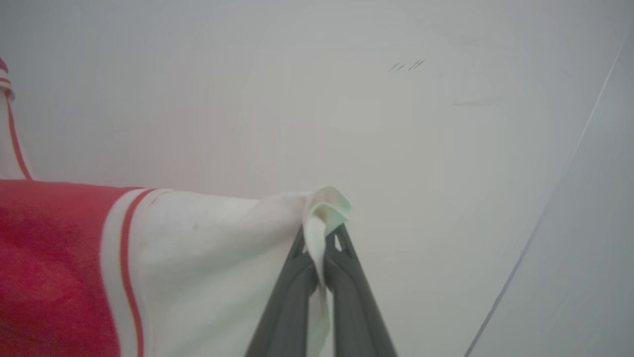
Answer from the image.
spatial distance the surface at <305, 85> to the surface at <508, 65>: 283 millimeters
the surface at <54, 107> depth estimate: 338 millimeters
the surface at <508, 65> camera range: 331 millimeters
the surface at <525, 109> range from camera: 335 millimeters
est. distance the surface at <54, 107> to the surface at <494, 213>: 652 millimeters
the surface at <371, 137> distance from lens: 334 millimeters
